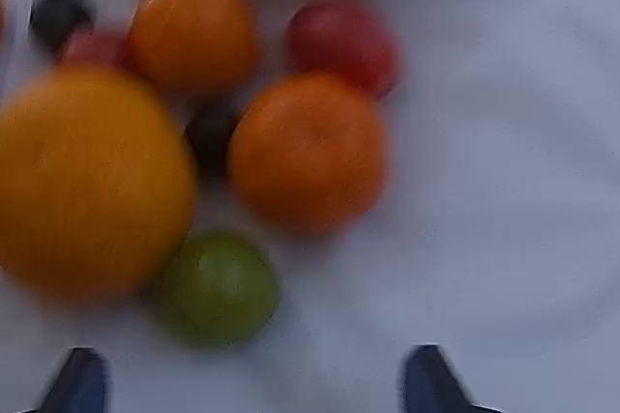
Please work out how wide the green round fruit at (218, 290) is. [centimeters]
3.0
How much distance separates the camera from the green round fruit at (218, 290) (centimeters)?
14.8
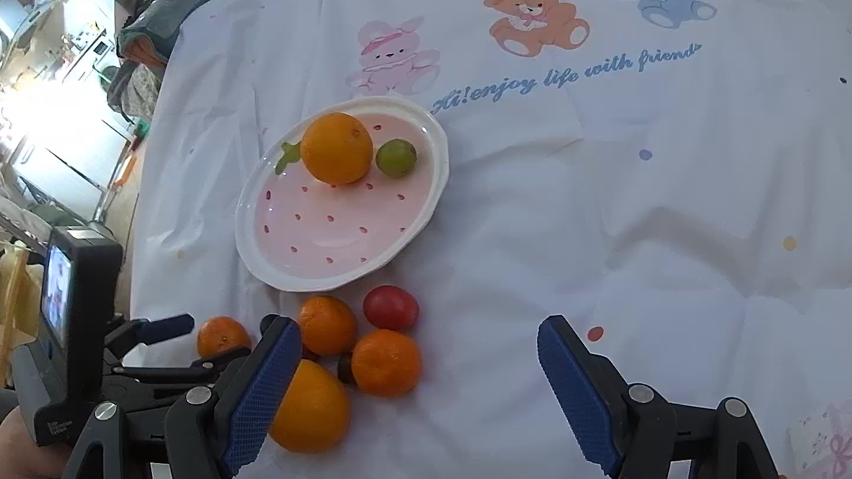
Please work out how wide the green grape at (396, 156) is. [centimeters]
3.3
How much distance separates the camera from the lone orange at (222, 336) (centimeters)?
23.9
